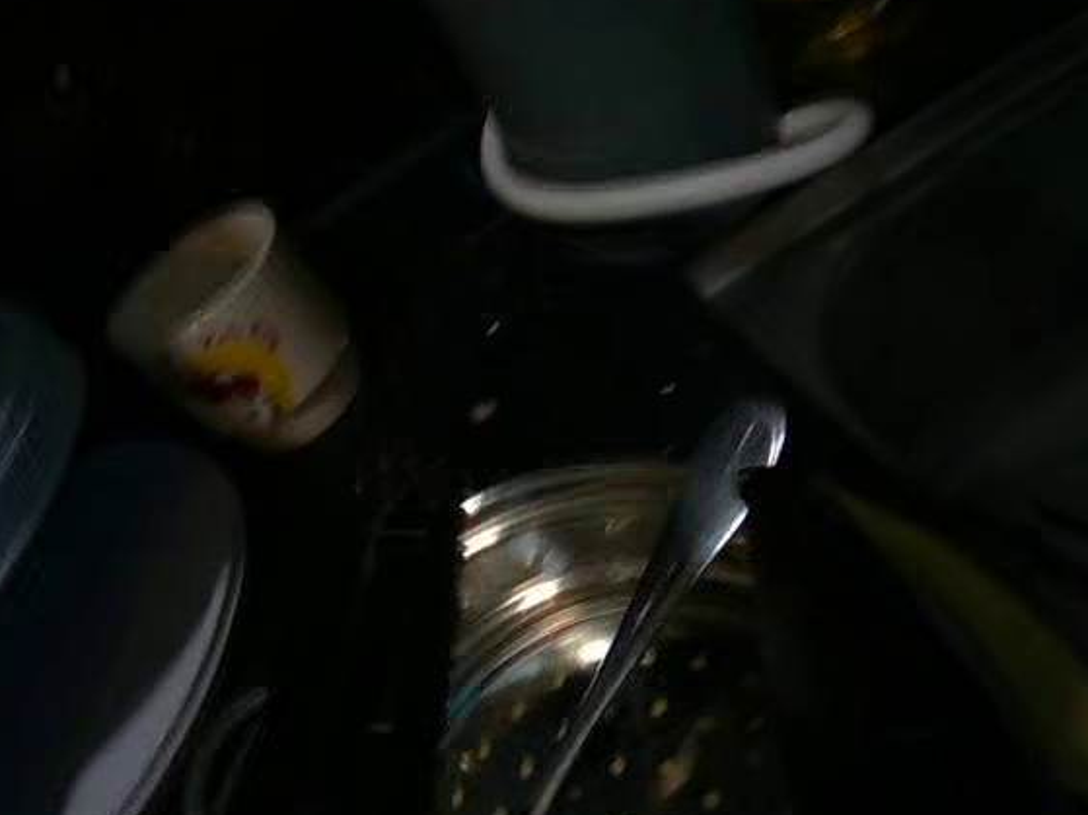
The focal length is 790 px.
(1) Tell me the width of the white cup at (224, 319) in the real world. Tell me briefly.
Solution: 3.1 in or so.
(2) real length of the white cup at (224, 319)? Answer in a sentence.
Solution: It's 4.6 in long.
